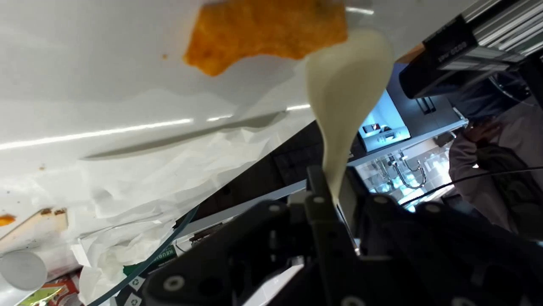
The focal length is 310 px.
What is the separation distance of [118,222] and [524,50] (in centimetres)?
52.1

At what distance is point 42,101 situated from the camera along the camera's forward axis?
91 millimetres

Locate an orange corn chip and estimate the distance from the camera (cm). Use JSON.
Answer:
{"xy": [269, 31], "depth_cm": 9.9}

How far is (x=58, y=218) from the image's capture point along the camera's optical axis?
21.1cm

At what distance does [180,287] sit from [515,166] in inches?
60.48

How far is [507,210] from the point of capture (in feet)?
4.291

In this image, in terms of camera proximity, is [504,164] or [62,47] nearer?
[62,47]

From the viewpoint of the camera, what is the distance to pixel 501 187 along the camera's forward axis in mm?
1325

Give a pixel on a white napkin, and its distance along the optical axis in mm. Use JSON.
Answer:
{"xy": [169, 183], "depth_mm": 240}

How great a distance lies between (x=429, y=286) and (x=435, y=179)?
3.492 m

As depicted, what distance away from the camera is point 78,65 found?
0.083 metres

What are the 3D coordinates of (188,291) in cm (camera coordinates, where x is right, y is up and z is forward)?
(-2.2, -3.6, 8.1)

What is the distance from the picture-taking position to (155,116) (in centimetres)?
12.9

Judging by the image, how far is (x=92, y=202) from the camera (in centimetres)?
19.6

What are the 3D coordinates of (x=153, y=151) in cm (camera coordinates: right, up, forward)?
(-6.1, 0.2, 15.8)

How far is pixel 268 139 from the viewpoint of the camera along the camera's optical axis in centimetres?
23.0

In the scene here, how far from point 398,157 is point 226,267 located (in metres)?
3.180

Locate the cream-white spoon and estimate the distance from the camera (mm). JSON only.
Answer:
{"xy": [339, 102], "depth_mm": 145}

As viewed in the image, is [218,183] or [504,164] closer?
[218,183]

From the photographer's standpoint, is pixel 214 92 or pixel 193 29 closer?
pixel 193 29
